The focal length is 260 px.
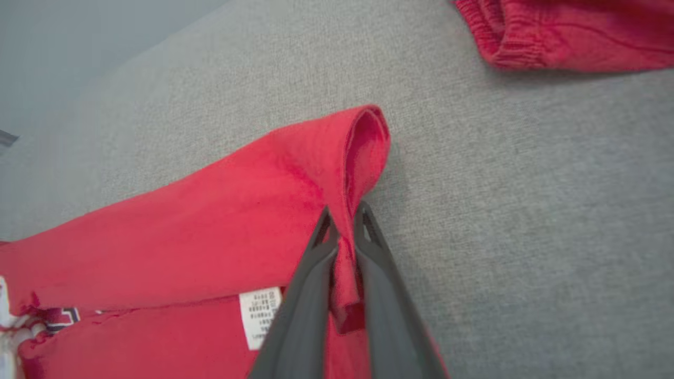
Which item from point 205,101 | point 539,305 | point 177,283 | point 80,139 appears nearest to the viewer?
point 539,305

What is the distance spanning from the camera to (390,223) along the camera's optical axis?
5.10 inches

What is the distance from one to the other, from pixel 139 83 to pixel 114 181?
125 mm

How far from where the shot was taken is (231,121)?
0.191m

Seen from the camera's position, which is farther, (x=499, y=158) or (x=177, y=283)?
(x=177, y=283)

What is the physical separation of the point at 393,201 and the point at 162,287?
145mm

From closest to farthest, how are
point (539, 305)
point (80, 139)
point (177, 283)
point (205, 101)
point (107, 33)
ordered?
point (539, 305) → point (177, 283) → point (205, 101) → point (80, 139) → point (107, 33)

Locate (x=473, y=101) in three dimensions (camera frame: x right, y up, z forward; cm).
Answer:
(7.3, 4.6, 13.6)

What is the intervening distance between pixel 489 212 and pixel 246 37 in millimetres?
237

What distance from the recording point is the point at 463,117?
0.135 metres

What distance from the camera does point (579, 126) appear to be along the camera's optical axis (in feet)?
0.379

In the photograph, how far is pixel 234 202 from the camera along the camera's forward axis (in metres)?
0.155

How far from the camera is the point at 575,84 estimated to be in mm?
122

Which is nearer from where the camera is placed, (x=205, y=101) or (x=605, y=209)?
(x=605, y=209)

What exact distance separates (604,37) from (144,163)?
0.303m

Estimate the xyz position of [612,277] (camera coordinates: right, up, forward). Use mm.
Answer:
(109, -36, 96)

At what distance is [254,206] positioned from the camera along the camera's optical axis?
0.147 m

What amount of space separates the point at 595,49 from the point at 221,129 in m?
0.219

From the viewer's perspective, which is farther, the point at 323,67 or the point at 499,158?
the point at 323,67

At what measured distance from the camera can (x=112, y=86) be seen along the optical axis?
0.996 feet

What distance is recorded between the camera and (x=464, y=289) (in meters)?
0.111

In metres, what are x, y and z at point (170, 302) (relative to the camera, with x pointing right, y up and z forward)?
(-0.097, -0.067, 0.147)

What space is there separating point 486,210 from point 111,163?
301 millimetres
